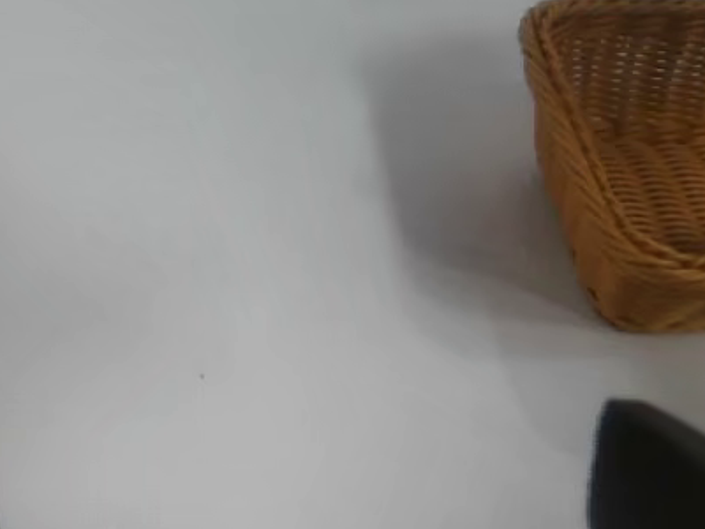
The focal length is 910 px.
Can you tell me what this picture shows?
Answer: A brown woven basket sits partly in view on a plain white surface, with a blurry dark shape at the lower right edge.
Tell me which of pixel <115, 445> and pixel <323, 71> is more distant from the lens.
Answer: pixel <323, 71>
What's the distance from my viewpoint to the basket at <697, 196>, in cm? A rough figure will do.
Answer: 51 cm
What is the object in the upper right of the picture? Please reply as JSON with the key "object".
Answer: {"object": "woven basket"}
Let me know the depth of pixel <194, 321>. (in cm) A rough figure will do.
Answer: 44 cm
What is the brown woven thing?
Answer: It is a wicker-style basket.
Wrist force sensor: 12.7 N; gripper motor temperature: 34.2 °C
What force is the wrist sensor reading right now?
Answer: 12.7 N
